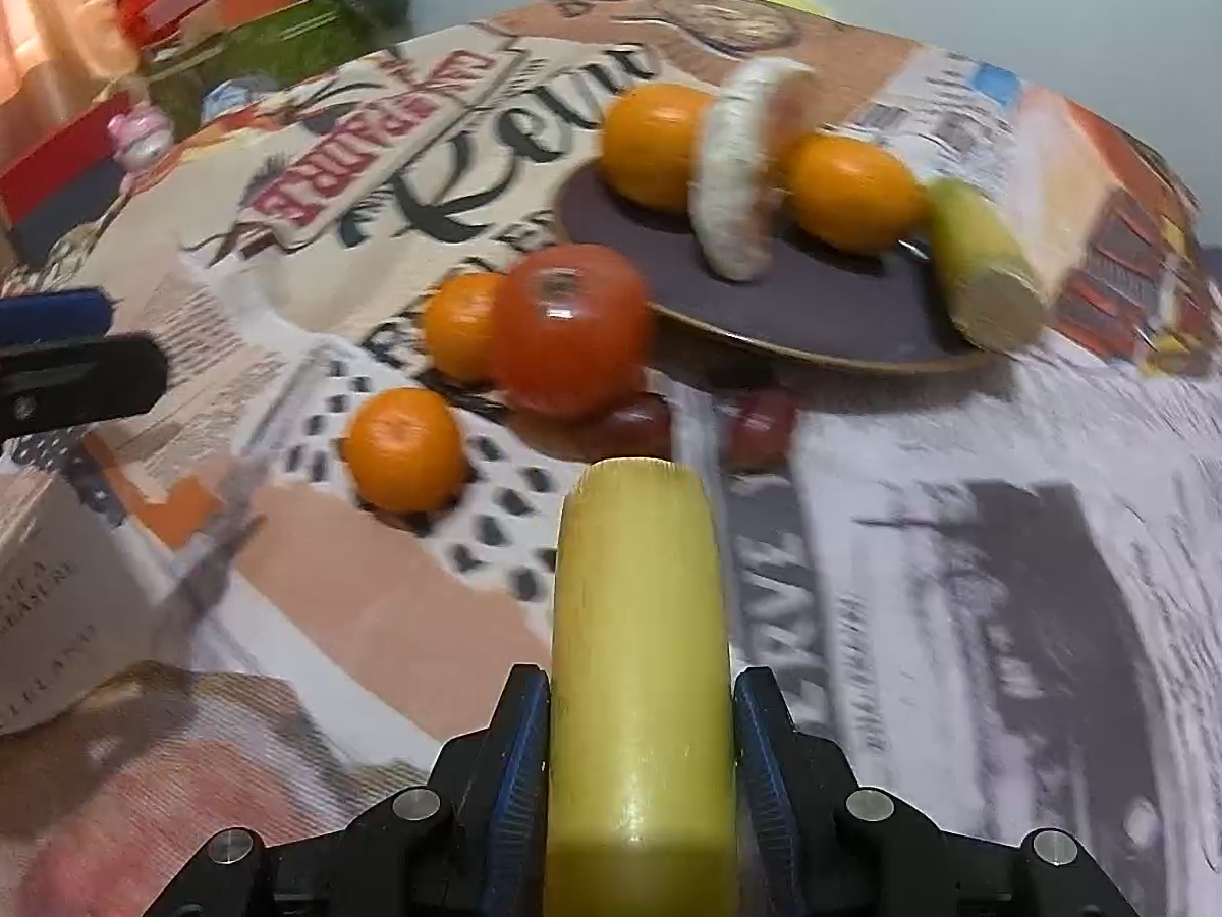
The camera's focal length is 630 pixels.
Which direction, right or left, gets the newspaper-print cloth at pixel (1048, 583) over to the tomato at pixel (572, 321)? left
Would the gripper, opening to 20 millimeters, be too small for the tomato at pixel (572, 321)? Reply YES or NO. YES
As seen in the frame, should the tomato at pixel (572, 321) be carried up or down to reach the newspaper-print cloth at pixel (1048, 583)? down
